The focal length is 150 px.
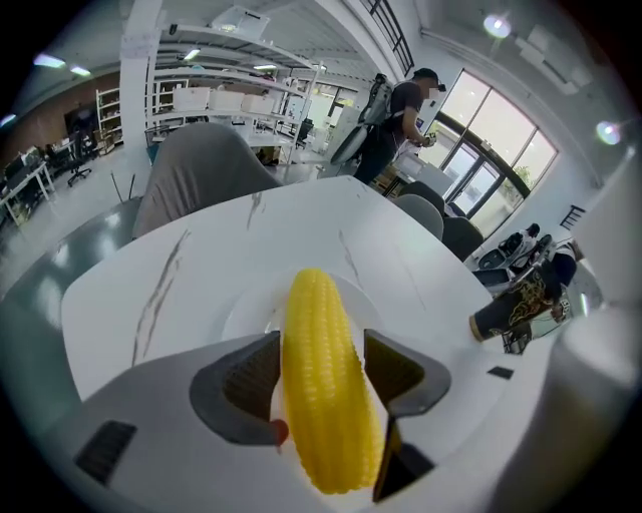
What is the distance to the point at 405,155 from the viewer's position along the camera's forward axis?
59.81 inches

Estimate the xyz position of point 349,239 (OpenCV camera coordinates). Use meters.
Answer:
(0.045, -0.029, 0.245)

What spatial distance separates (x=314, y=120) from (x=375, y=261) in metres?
6.287

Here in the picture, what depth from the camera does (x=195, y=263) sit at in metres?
0.130

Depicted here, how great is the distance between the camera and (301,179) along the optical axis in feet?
7.231

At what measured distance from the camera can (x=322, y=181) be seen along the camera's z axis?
36.5 centimetres

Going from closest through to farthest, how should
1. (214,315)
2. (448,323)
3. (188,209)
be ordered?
(214,315), (448,323), (188,209)

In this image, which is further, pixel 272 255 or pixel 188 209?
pixel 188 209

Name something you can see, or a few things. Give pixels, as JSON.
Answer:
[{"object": "corn cob", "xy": [313, 322]}, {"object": "standing person", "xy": [401, 111]}]

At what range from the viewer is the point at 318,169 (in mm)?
2812

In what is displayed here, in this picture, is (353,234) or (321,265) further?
(353,234)

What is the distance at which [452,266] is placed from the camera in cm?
36.0

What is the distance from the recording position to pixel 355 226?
279 millimetres

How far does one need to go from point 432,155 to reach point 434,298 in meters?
5.217

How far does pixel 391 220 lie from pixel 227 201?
0.364m

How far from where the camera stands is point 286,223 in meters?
0.216

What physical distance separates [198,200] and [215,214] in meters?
0.371

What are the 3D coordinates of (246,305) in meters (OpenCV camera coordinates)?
(-0.069, 0.043, 0.126)
